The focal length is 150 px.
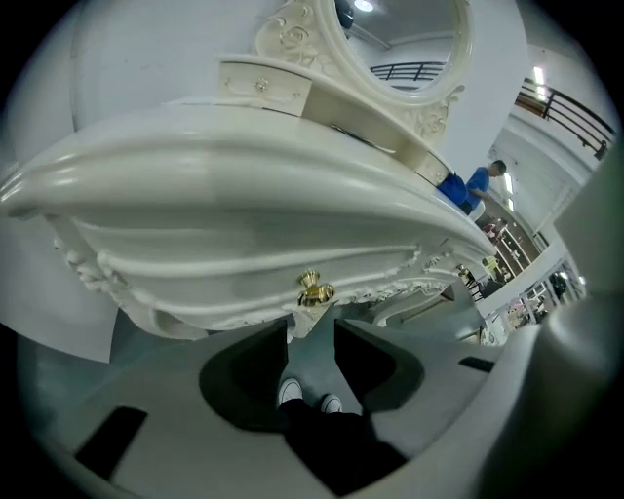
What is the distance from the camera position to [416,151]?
0.349m

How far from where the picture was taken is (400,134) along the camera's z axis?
11.78 inches

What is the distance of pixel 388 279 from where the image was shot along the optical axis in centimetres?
22.6

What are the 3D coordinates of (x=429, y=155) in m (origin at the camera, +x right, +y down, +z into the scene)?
(0.359, -0.287, 0.329)

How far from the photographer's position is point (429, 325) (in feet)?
2.845

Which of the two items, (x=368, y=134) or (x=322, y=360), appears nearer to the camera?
(x=368, y=134)

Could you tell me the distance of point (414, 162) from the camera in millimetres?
372

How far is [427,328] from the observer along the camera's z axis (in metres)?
0.868

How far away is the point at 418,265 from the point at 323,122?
396 mm

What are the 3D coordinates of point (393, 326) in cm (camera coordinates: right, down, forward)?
(57.6, 53.4, 88.4)

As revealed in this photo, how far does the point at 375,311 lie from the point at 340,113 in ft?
2.912

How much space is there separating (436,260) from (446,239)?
0.265 feet

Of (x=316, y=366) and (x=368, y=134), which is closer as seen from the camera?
(x=368, y=134)

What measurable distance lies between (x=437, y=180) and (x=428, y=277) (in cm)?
37.0

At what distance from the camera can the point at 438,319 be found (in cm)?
84.3

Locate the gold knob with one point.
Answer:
(314,289)

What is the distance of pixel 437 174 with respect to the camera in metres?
0.380
